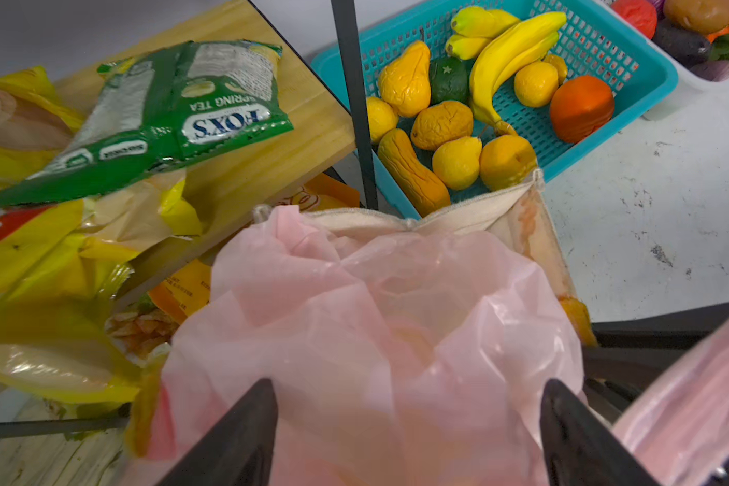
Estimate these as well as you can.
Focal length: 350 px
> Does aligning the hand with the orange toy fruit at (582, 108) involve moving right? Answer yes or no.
yes
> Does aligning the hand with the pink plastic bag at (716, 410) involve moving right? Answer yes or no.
yes
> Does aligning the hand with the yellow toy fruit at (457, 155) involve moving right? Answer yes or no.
yes
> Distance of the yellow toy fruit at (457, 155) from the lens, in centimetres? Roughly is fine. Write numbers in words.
forty centimetres
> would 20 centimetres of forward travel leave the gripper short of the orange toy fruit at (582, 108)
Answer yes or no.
yes
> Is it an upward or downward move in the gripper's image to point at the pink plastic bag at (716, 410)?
down
